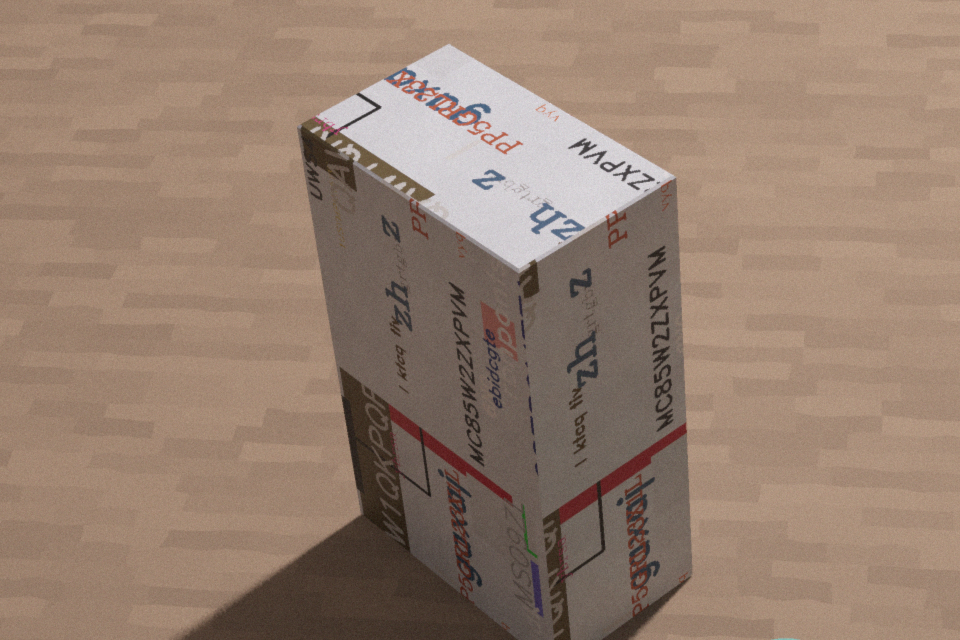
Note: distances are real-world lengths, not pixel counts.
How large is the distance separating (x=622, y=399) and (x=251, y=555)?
0.554 ft

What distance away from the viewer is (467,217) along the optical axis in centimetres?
68.9

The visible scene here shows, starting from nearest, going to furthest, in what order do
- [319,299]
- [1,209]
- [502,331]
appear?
[502,331]
[319,299]
[1,209]

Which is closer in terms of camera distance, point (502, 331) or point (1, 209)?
point (502, 331)

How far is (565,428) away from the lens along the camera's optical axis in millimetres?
717

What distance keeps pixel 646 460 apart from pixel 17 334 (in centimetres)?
29.8

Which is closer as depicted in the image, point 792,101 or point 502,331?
point 502,331

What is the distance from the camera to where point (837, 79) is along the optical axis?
1.019 meters

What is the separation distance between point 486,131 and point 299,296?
0.233 meters

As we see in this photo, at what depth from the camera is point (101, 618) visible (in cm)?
81.2

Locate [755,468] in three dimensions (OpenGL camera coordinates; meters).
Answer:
(0.097, -0.052, -0.841)

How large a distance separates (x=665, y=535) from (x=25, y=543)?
231 mm

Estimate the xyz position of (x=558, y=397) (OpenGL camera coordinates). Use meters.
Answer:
(0.023, -0.023, -0.707)

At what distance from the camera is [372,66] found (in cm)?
105.8

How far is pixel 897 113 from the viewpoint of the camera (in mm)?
997

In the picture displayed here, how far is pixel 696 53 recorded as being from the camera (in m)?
1.044

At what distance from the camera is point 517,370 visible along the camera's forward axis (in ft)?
2.285
